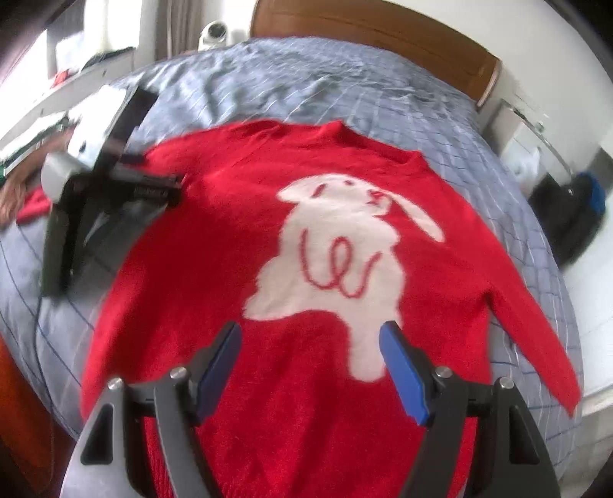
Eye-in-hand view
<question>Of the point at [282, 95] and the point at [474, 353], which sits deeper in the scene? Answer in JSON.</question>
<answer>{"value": "point at [282, 95]"}</answer>
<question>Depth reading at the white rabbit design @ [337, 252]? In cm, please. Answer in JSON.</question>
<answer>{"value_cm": 19.8}</answer>
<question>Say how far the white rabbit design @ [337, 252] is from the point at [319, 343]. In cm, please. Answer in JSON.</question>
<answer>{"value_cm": 7.9}</answer>
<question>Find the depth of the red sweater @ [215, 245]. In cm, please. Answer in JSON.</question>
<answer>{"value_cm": 17.9}</answer>
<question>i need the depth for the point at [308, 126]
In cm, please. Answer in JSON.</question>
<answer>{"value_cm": 32.4}</answer>
